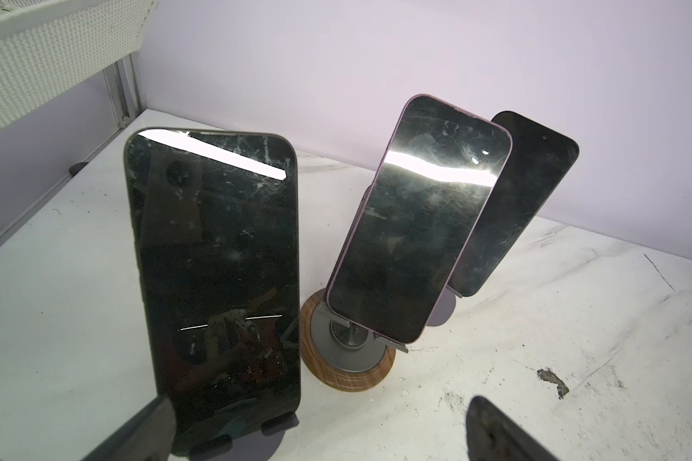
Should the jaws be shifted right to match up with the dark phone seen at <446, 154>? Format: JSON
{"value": true}
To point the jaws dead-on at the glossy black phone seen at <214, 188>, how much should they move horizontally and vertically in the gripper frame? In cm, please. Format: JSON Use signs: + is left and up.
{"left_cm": 4.6, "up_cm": 5.2}
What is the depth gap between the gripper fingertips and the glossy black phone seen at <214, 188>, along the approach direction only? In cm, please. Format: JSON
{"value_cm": 6.3}
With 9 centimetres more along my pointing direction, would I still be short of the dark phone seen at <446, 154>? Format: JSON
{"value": true}
